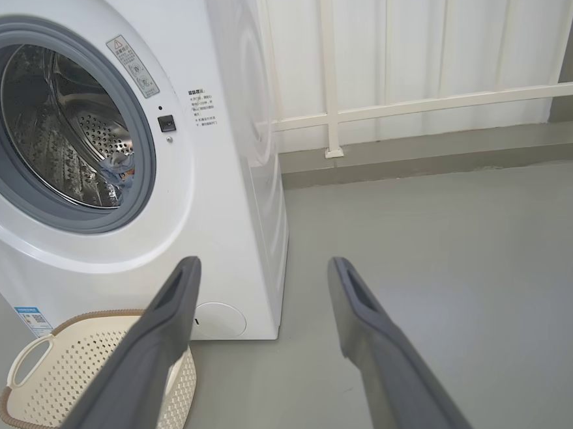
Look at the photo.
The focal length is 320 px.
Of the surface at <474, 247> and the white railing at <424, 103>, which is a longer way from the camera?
white railing at <424, 103>

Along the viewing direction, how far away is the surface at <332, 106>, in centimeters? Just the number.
114.4

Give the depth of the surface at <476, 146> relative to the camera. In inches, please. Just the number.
47.1

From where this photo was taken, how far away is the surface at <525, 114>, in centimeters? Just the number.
127.8

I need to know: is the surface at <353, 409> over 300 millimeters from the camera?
Yes.

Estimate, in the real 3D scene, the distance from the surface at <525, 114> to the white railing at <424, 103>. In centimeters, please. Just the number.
43.0

